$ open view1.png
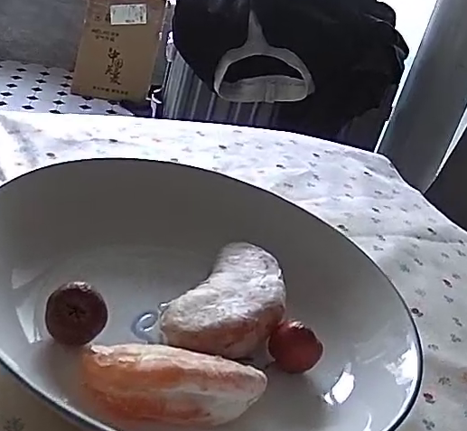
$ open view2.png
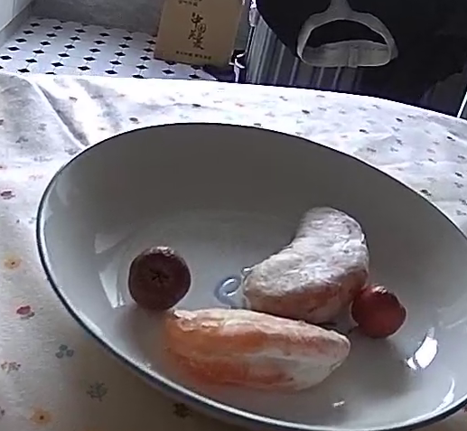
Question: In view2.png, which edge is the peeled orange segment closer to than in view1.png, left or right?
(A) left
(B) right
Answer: B

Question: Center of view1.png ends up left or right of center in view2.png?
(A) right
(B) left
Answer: A

